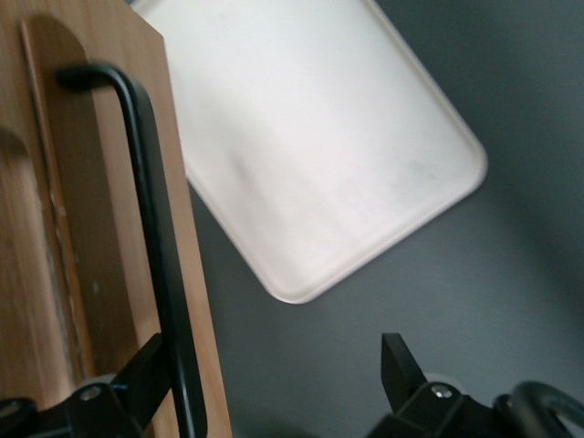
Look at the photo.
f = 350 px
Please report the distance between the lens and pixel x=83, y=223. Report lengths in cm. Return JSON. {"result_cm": 14.1}
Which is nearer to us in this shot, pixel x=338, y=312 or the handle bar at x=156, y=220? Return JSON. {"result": "handle bar at x=156, y=220"}
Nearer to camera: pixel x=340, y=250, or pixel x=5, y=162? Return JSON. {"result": "pixel x=5, y=162"}
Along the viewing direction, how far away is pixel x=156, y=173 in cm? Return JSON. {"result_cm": 13.7}
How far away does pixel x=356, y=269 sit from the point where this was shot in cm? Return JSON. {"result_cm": 39.5}
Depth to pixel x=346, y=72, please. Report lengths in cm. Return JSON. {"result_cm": 37.7}
